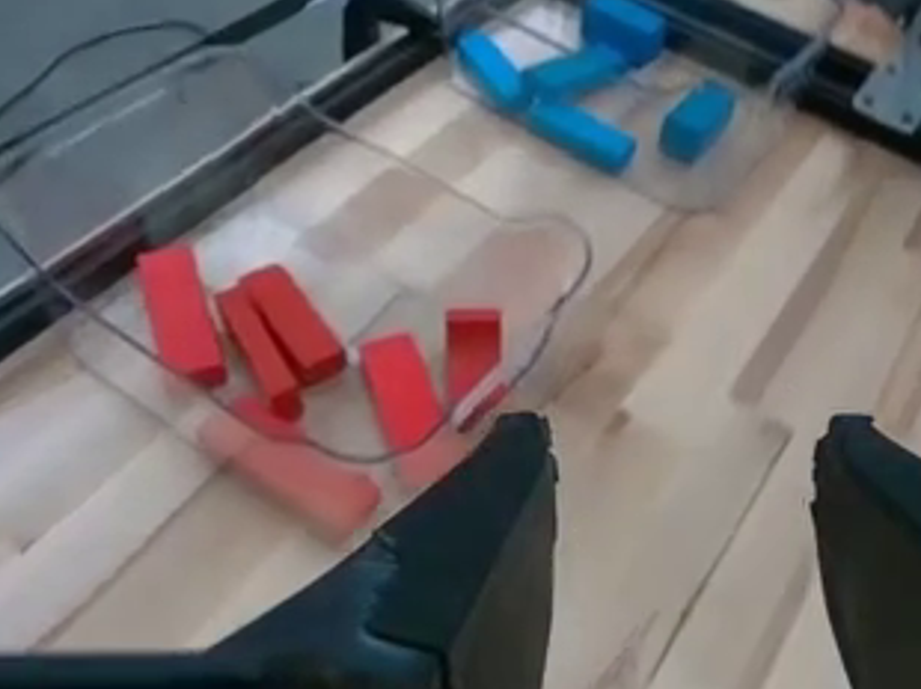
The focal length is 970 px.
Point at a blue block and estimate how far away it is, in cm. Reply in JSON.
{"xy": [699, 117], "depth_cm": 65.8}
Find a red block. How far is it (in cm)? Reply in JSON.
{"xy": [185, 337], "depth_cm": 49.4}
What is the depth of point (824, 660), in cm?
44.5
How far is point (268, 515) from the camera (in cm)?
45.6
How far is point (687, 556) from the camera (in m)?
0.472
